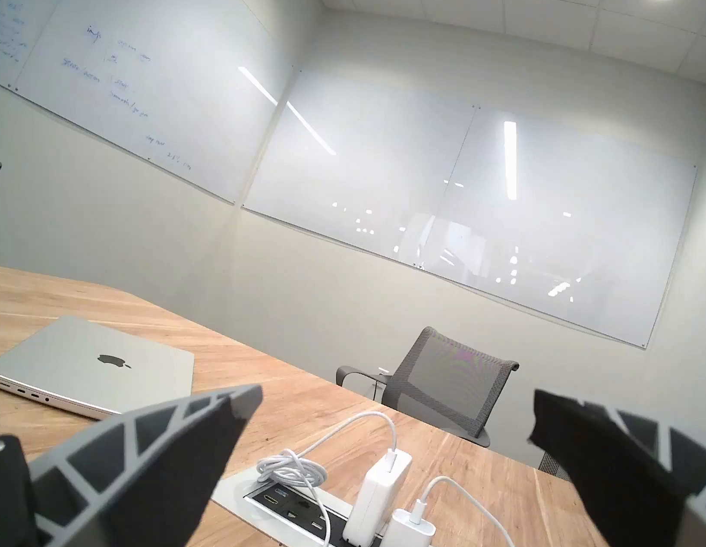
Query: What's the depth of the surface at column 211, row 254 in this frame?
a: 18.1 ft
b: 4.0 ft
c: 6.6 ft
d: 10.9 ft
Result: d
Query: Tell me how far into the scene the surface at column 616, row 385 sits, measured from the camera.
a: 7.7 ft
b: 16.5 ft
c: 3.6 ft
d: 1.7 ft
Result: a
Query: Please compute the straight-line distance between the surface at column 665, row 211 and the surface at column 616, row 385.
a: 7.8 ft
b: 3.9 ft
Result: b
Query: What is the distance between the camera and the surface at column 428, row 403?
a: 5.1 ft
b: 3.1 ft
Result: a
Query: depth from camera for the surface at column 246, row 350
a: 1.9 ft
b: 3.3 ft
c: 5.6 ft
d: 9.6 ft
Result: b
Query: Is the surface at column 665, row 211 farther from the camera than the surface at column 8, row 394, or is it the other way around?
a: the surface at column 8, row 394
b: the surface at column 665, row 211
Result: b
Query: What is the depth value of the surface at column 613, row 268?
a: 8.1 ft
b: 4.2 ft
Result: a
